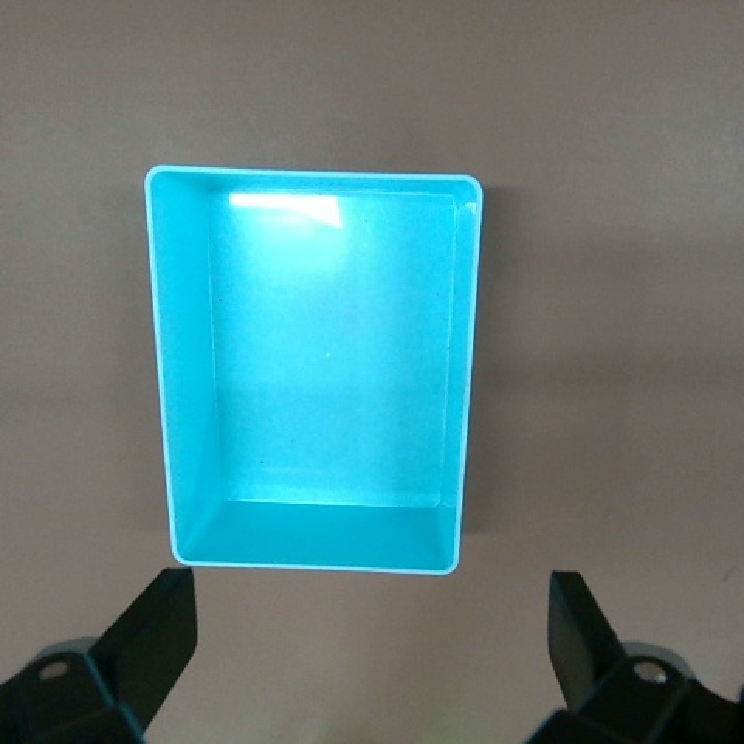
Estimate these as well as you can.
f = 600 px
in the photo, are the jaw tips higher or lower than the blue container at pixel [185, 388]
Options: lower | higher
lower
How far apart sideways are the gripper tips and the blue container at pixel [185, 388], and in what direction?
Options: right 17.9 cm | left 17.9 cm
left 17.9 cm
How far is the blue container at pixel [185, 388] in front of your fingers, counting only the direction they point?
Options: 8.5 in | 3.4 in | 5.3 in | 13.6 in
13.6 in
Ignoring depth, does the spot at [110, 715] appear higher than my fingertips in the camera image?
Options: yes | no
no
